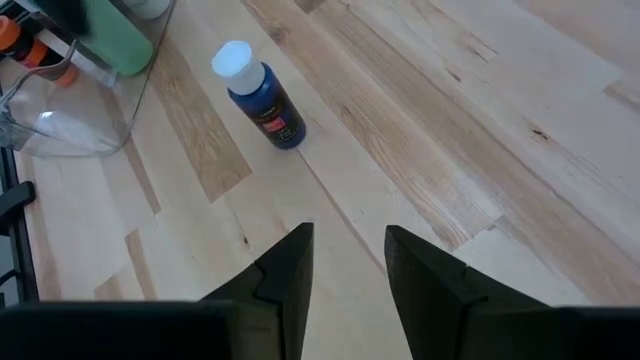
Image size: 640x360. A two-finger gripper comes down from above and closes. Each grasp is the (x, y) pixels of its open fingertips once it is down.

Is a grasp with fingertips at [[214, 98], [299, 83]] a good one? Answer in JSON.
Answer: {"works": true}

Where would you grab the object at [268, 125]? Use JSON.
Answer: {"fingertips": [[223, 114], [287, 65]]}

